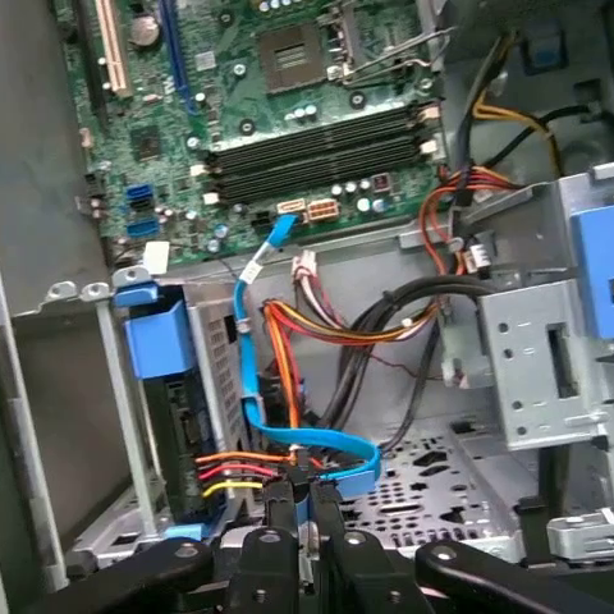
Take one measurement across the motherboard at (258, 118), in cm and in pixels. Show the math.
True size: about 24.5 cm
Edge pixels: (80, 135), (437, 101)
Size in pixels = sqrt((437 - 80)^2 + (135 - 101)^2) = 359 px
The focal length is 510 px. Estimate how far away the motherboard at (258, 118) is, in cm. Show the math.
Depth = focal length * true size / size in pixels = 510 * 24.5 / 359 = 34.8 cm
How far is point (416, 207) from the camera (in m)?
0.33
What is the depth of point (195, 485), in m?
0.21
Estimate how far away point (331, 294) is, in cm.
35.6
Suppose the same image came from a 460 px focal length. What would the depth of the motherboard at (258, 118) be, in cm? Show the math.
Depth = focal length * true size / size in pixels = 460 * 24.5 / 359 = 31.4 cm
